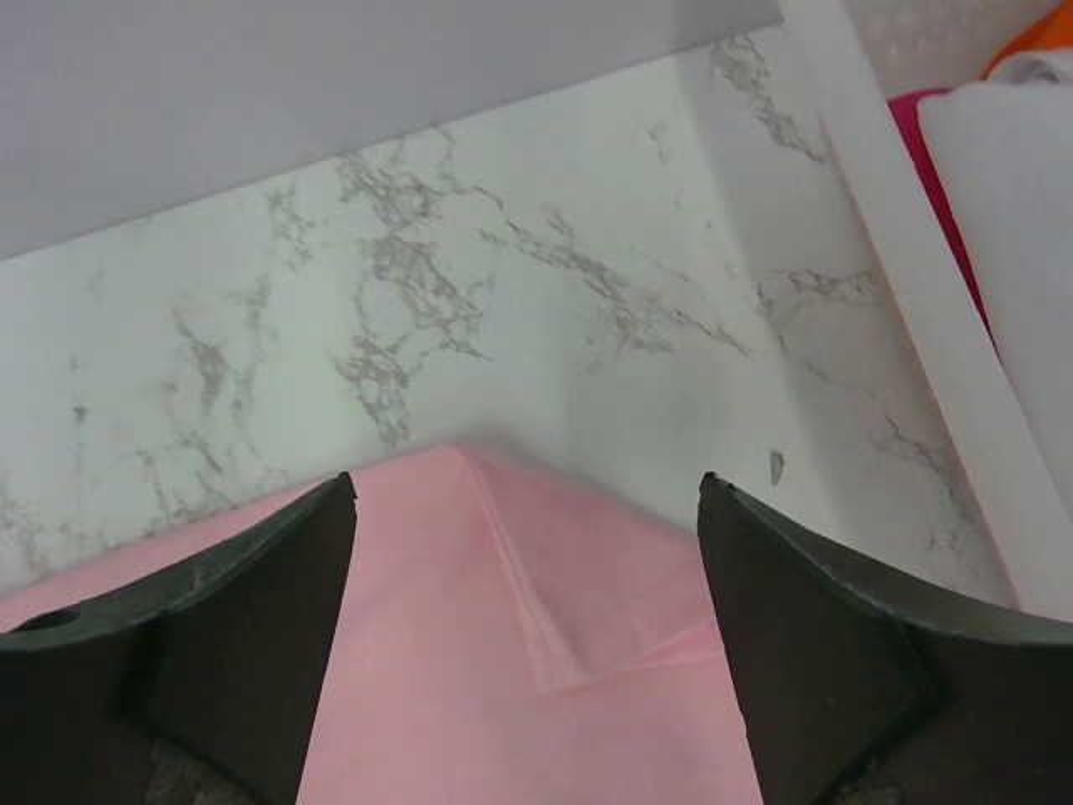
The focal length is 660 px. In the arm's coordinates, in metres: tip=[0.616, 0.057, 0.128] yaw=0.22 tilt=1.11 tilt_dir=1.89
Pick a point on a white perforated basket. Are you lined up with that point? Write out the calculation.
White perforated basket: pixel (847, 46)
Spot straight below the gripper: (579, 522)
Gap right in the image ≈ 0.078 m
Gap up in the image ≈ 0.098 m
Image right, in the arm's axes = (cos(yaw), sin(yaw)) = (cos(0.22), sin(0.22)) = (0.976, 0.218)
Image up, in the arm's axes = (-sin(yaw), cos(yaw)) = (-0.218, 0.976)
Move = gap right × image right + gap up × image up = 0.078 × (0.976, 0.218) + 0.098 × (-0.218, 0.976) = (0.055, 0.113) m
Target = tip + move = (0.616, 0.057) + (0.055, 0.113) = (0.671, 0.170) m
Length of the move = √(0.055² + 0.113²) = 0.126 m
Lined up (within 0.02 m)? 0.126 ≥ 0.02, so no
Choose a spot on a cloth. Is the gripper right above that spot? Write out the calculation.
Cloth: pixel (527, 653)
Spot straight below the gripper: (579, 522)
Gap right in the image ≈ -0.021 m
Gap up in the image ≈ -0.048 m
Image right, in the arm's axes = (cos(yaw), sin(yaw)) = (cos(0.22), sin(0.22)) = (0.976, 0.218)
Image up, in the arm's axes = (-sin(yaw), cos(yaw)) = (-0.218, 0.976)
Move = gap right × image right + gap up × image up = -0.021 × (0.976, 0.218) + (-0.048) × (-0.218, 0.976) = (-0.010, -0.051) m
Target = tip + move = (0.616, 0.057) + (-0.010, -0.051) = (0.606, 0.006) m
Length of the move = √((-0.010)² + (-0.051)²) = 0.052 m
Lined up (within 0.02 m)? 0.052 ≥ 0.02, so no
